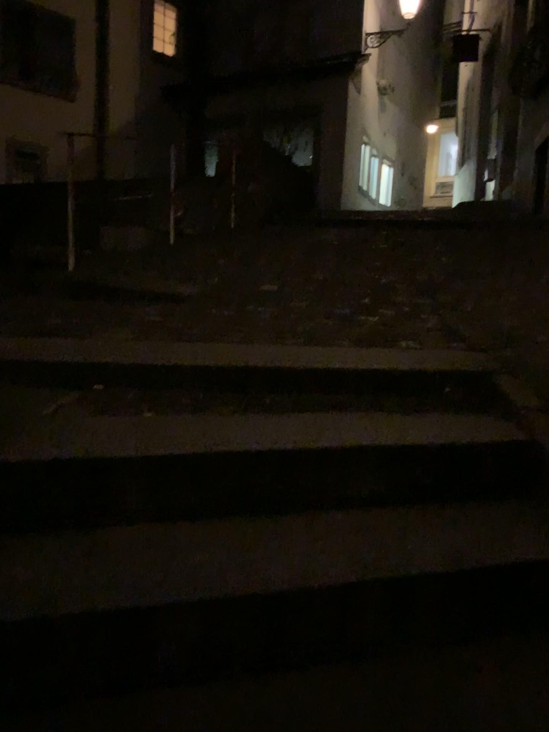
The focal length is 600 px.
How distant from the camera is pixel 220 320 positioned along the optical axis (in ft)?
8.73

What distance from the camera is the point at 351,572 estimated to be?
127 centimetres

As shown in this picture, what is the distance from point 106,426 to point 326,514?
0.60m

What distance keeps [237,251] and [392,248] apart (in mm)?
1205

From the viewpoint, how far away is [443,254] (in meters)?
4.39

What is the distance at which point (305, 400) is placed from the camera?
186 centimetres

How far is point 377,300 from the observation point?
315 cm

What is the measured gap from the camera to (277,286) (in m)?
3.40

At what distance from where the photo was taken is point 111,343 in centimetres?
224

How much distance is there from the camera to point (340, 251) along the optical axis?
4.51m

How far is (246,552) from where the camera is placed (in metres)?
1.32

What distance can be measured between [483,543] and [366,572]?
31 centimetres

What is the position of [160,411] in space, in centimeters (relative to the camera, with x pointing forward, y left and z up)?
(169, 32, -15)

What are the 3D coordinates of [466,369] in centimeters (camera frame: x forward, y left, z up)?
(218, -70, -4)

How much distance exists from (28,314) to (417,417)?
173 cm

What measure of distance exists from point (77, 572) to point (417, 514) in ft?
2.66

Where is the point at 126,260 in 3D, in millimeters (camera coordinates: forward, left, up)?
(4062, 992, 657)

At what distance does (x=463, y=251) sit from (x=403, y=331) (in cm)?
216
